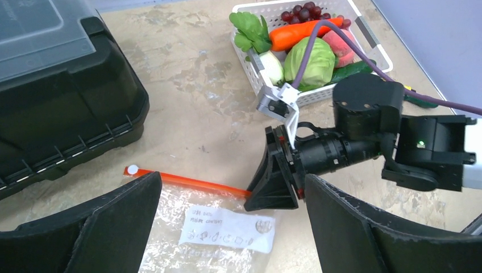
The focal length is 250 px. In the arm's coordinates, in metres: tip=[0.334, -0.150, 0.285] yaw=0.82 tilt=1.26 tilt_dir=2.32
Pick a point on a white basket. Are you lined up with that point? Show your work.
White basket: at (256, 73)
Spot straight below the gripper: (202, 219)
Gap right in the picture ≈ 0.074 m
Gap up in the picture ≈ 0.240 m
Picture right, in the arm's axes = (cos(yaw), sin(yaw)) = (cos(0.82), sin(0.82)) = (0.682, 0.731)
Picture up, in the arm's axes = (-sin(yaw), cos(yaw)) = (-0.731, 0.682)
Move = gap right × picture right + gap up × picture up = 0.074 × (0.682, 0.731) + 0.240 × (-0.731, 0.682) = (-0.125, 0.218) m
New position = tip + move = (0.334, -0.150) + (-0.125, 0.218) = (0.209, 0.068) m
Distance to move = √((-0.125)² + 0.218²) = 0.251 m
Lined up (within 0.02 m)? 0.251 ≥ 0.02, so no
